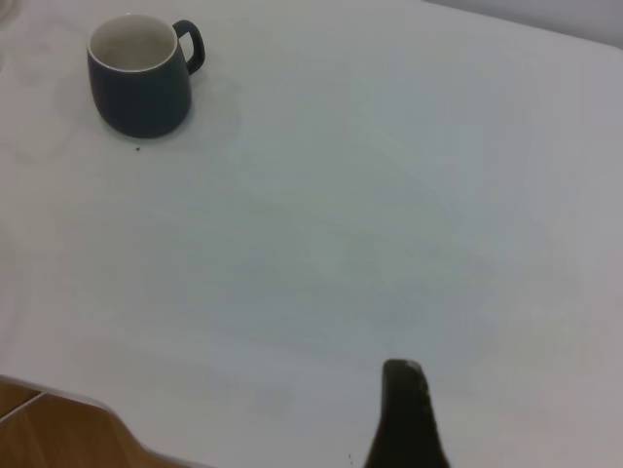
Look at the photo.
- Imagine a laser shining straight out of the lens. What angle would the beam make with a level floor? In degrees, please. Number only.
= 58
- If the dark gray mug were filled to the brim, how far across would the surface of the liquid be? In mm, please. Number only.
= 69
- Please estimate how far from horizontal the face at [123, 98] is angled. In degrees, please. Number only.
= 89
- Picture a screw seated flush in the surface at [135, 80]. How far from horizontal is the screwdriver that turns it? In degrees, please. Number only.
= 4
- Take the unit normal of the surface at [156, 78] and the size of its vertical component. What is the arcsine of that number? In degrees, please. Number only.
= 5
